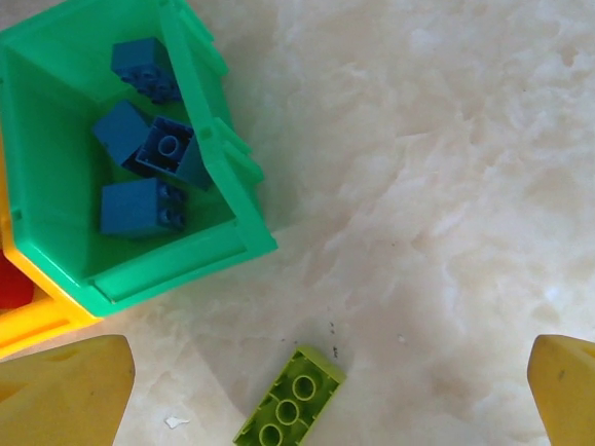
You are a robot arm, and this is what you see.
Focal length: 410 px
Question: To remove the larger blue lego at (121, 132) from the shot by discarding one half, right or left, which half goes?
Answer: Left

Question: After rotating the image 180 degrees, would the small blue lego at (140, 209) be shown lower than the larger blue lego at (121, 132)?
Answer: No

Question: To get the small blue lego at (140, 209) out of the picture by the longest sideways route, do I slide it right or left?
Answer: Right

